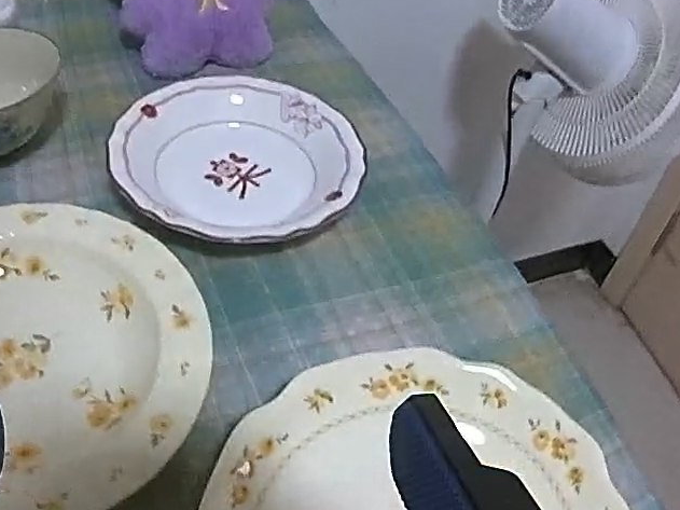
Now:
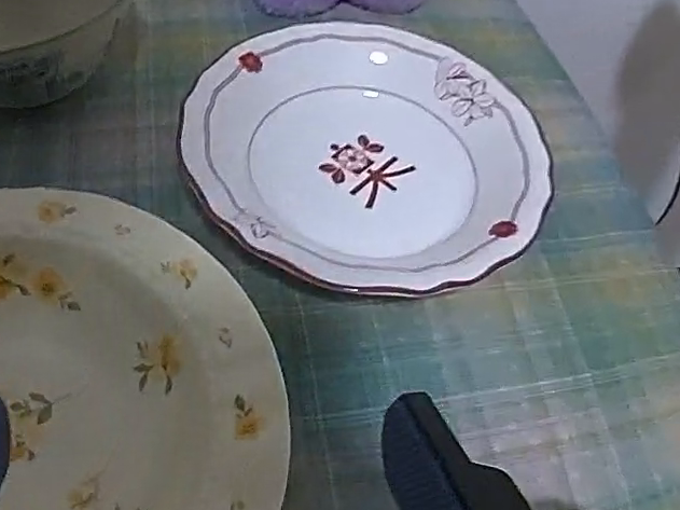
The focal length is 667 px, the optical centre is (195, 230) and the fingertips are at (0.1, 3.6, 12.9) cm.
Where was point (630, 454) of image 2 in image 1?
[451, 329]
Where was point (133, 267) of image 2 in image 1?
[92, 245]
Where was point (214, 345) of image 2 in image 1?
[154, 280]
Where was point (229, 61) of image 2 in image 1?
[134, 112]
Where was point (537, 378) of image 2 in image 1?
[373, 288]
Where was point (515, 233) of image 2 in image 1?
[341, 196]
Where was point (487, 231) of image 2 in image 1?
[323, 199]
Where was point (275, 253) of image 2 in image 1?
[183, 225]
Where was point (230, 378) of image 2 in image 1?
[167, 298]
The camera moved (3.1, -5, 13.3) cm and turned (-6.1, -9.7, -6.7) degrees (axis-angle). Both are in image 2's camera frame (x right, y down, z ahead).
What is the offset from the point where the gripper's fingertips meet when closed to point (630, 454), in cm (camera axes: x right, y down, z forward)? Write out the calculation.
Same point in image 1: (451, 329)
Lens distortion: too large to triangulate
Depth by eye ≈ 22.1 cm
Right of the camera ≈ 18.0 cm
Down from the camera ≈ 9.3 cm
Offset = (right, down, depth) − fingertips = (18.0, 9.3, 22.1) − (0.1, 3.6, 12.9) = (17.9, 5.7, 9.2) cm
Is that point where the fingertips would close? no
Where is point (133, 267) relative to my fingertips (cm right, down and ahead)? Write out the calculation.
Same point in image 1: (92, 245)
Lens distortion: small
With the camera's turn undone = (92, 245) rotated by (6.1, 9.7, 6.7) degrees = (209, 169)
Shift in y = 169 − 267 = -98 px
Pixels from centre = 169 − 230 = -61 px
Depth = (focal length × move down − pixels from centre × move ahead) ÷ shift = (667 × (-5) − (-61) × 13.3) ÷ (-98) = (-3335 − (-811.3)) ÷ (-98) = -2523.7 ÷ (-98) = 25.8 cm
Right of the camera = (x − centre x) × depth ÷ focal length = (133 − 195) × 25.8 ÷ 667 = -2.4 cm
Down from the camera = (y − centre y) × depth ÷ focal length = (267 − 230) × 25.8 ÷ 667 = 1.4 cm
Offset = (right, down, depth) − fingertips = (-2.4, 1.4, 25.8) − (0.1, 3.6, 12.9) = (-2.5, -2.2, 12.9) cm
Is that point where the fingertips would close? no
